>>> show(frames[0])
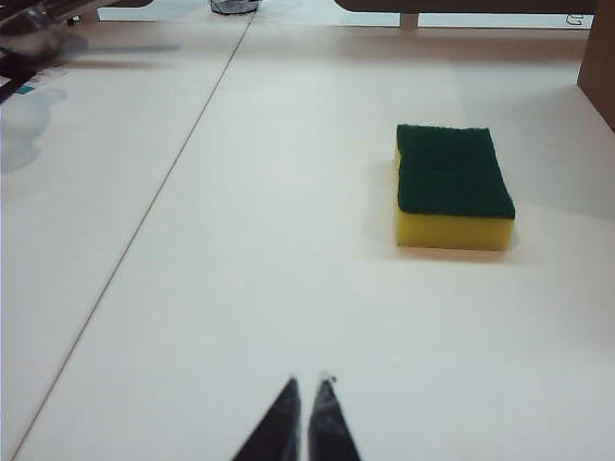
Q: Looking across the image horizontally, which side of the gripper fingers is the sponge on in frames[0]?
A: right
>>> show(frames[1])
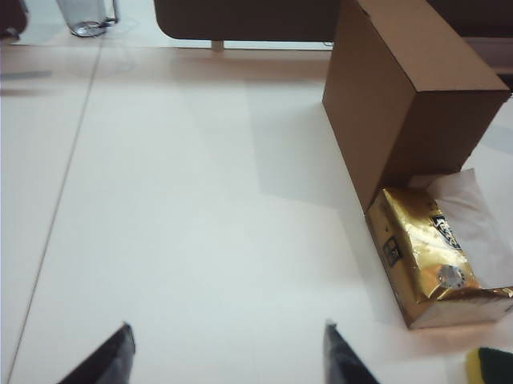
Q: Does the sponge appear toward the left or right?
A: right
